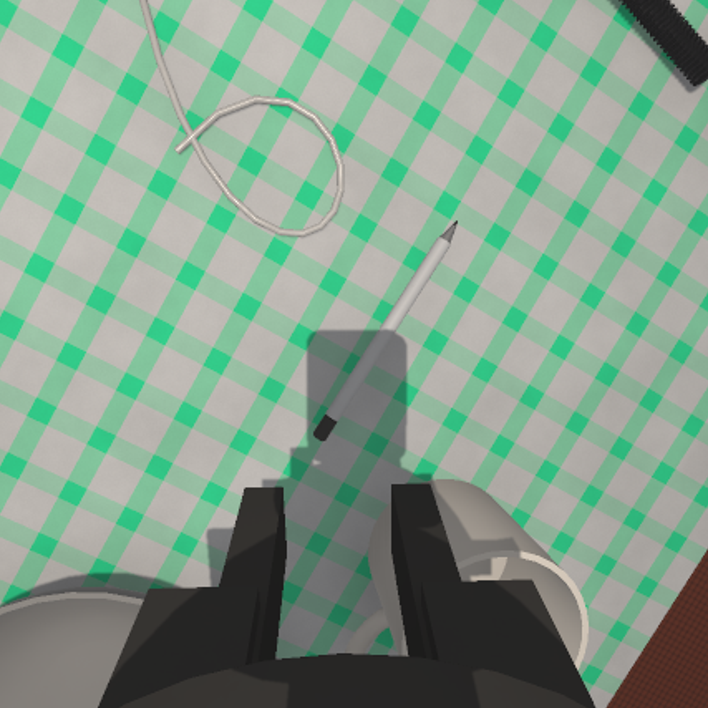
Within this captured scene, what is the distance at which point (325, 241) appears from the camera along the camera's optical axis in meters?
0.286

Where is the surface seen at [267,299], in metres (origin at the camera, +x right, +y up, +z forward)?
(-0.046, 0.029, 0.286)

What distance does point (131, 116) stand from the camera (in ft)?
0.857

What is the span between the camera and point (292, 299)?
28.8cm

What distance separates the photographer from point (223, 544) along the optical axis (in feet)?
0.998

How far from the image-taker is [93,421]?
0.282m

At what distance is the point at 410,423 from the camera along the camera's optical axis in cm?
31.0

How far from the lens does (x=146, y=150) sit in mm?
265

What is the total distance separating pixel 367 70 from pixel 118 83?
124 millimetres

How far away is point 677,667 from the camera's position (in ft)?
4.015

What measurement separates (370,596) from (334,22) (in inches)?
12.42

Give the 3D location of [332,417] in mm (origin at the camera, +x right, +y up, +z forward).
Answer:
(-12, -34, 294)

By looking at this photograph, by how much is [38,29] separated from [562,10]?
26.4 centimetres

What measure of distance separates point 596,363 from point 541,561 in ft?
0.425
